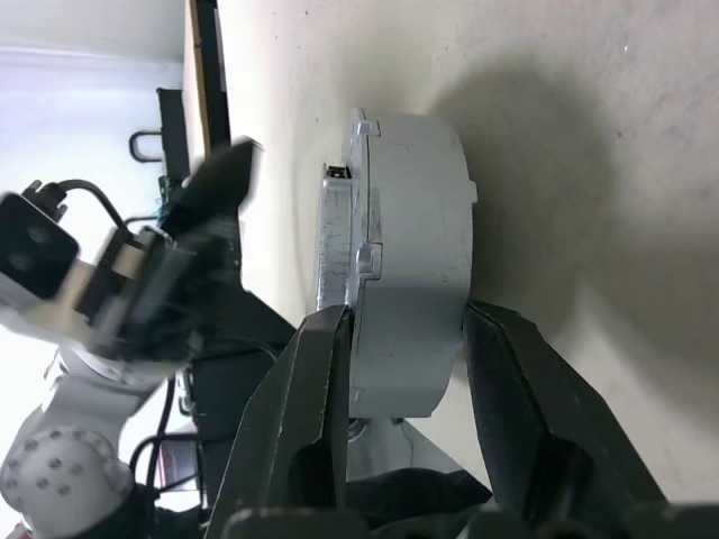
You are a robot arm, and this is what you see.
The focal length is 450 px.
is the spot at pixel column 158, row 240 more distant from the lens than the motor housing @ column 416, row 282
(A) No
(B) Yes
B
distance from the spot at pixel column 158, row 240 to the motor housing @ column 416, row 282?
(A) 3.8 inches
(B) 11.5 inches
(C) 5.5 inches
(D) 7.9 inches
C
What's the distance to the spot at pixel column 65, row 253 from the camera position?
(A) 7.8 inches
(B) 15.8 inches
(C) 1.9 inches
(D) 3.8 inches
A
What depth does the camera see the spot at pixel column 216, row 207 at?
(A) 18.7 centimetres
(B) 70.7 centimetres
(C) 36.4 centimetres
A
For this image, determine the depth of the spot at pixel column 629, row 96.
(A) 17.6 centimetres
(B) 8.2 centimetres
B
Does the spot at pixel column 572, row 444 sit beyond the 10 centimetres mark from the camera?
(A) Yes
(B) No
B
